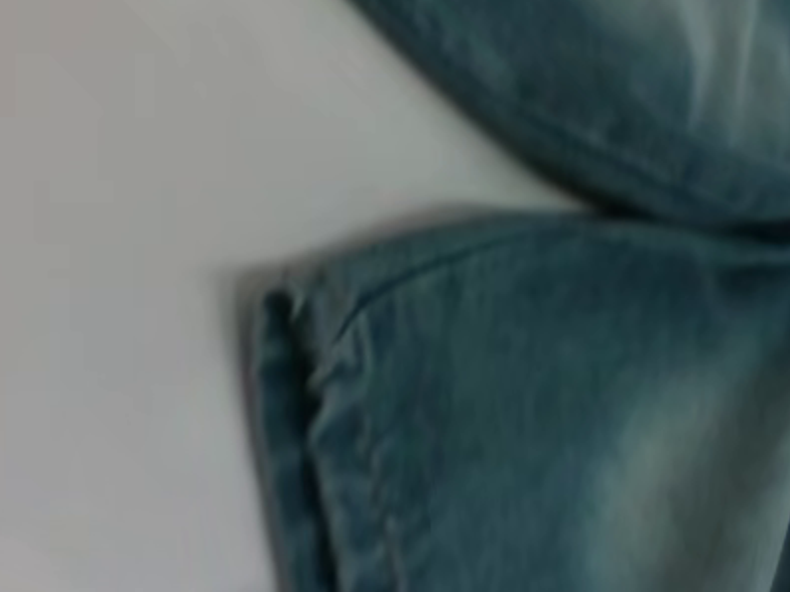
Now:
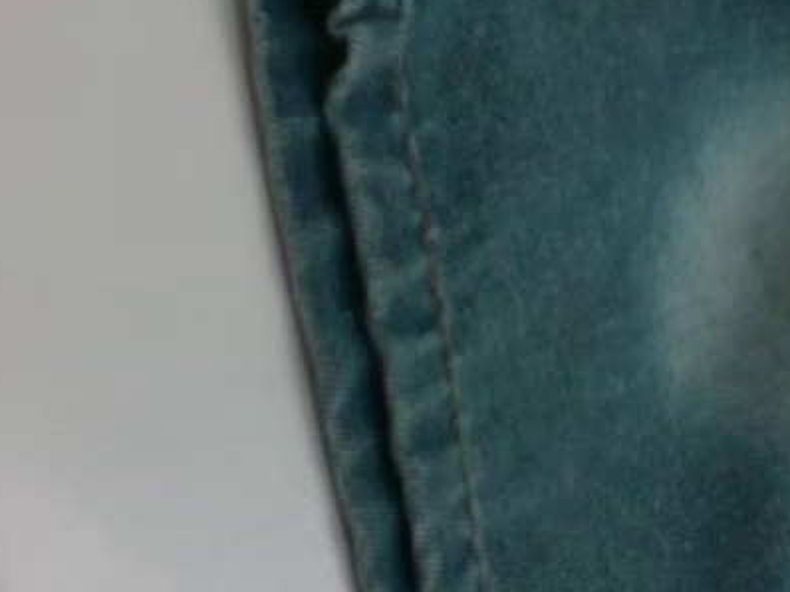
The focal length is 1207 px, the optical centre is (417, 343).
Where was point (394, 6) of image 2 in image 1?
[357, 364]
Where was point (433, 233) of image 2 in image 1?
[390, 524]
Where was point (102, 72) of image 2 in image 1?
[149, 435]
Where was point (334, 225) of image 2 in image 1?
[313, 526]
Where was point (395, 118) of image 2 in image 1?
[360, 442]
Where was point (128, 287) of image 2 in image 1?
[162, 584]
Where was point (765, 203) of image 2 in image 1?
[678, 472]
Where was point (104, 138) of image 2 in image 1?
[149, 480]
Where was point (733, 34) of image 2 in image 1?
[645, 339]
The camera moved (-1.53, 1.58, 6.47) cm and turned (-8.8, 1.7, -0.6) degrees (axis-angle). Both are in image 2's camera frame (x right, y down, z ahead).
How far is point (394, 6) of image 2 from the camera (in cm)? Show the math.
Same point in image 1: (357, 364)
Lens distortion: small
Corrected for the turn = (357, 364) rotated by (8.8, -1.7, 0.6) degrees = (321, 177)
Disparity in y = 177 - 6 = 171 px
Pixels from centre = 177 - 343 = -166 px
Depth = (focal length * move down - pixels from centre * move ahead) / disparity = (1207 * 1.58 - (-166) * 6.47) / 171 = (1907.06 - (-1074.02)) / 171 = 2981.08 / 171 = 17.4 cm
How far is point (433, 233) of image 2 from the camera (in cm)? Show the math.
Same point in image 1: (390, 524)
Lens distortion: small
Corrected for the turn = (390, 524) rotated by (8.8, -1.7, 0.6) degrees = (354, 337)
Disparity in y = 337 - 233 = 104 px
Pixels from centre = 337 - 343 = -6 px
Depth = (focal length * move down - pixels from centre * move ahead) / disparity = (1207 * 1.58 - (-6) * 6.47) / 104 = (1907.06 - (-38.82)) / 104 = 1945.88 / 104 = 18.7 cm
